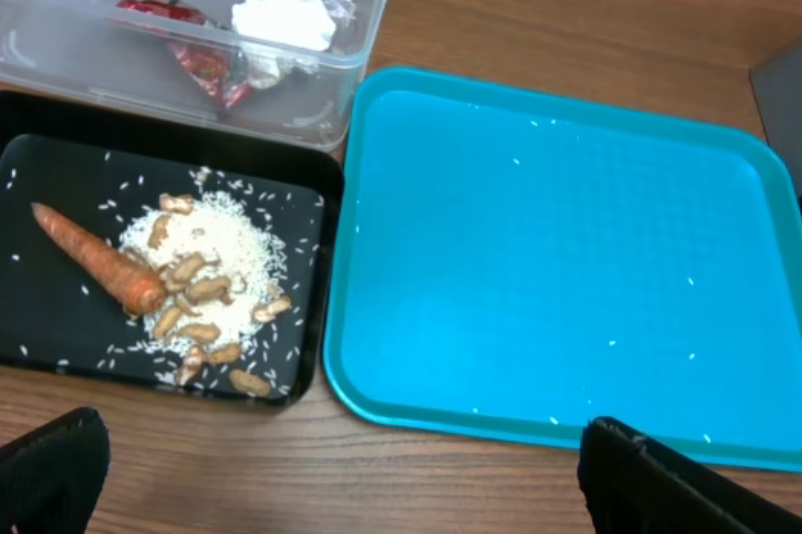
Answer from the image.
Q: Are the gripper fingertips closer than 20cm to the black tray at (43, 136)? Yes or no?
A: No
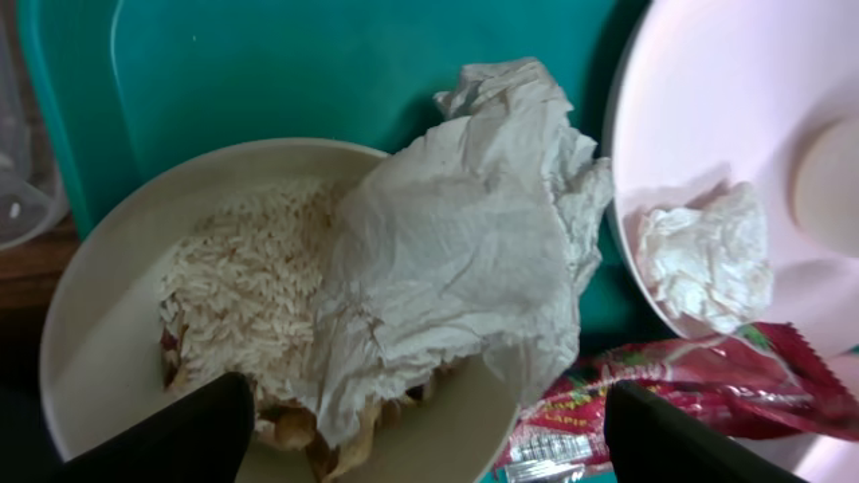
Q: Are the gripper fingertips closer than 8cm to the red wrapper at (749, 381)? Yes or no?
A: No
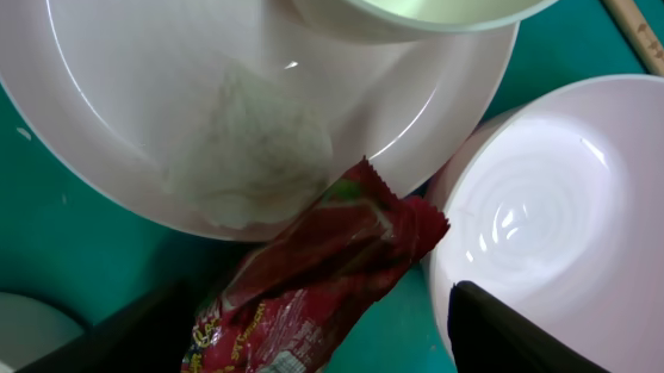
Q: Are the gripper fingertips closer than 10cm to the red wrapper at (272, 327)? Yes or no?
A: Yes
